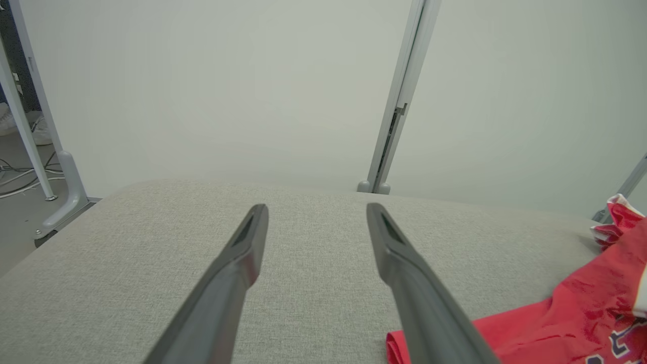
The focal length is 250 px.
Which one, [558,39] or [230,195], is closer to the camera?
[230,195]

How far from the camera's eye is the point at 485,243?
1.237 ft

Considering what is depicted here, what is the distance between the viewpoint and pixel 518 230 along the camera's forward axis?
43.6cm

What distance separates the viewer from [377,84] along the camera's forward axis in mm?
695

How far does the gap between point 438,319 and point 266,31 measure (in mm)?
699

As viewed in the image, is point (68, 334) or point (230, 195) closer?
point (68, 334)

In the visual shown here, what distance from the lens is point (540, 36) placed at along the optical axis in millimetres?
632

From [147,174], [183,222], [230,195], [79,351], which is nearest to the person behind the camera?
[79,351]

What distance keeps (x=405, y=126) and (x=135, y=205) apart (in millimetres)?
691

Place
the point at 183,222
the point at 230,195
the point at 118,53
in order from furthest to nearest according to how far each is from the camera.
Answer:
1. the point at 118,53
2. the point at 230,195
3. the point at 183,222

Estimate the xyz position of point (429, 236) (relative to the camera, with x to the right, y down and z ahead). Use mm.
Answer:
(161, 90, 371)

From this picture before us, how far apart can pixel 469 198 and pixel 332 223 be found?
733 mm

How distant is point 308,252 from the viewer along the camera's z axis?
1.011 feet

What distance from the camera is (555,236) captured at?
43.6cm

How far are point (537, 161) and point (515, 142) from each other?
0.12 metres

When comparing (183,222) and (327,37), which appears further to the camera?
(327,37)

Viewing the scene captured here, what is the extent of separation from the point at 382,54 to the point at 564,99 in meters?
0.57

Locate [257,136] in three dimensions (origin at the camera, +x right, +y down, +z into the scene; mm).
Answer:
(-193, -120, 742)

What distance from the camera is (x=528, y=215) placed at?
1.686 feet

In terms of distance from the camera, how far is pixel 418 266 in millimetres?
71

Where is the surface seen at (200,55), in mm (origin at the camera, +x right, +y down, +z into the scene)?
(-310, -310, 624)

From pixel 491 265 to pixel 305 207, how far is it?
0.28 metres

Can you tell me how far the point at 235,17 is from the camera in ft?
1.93
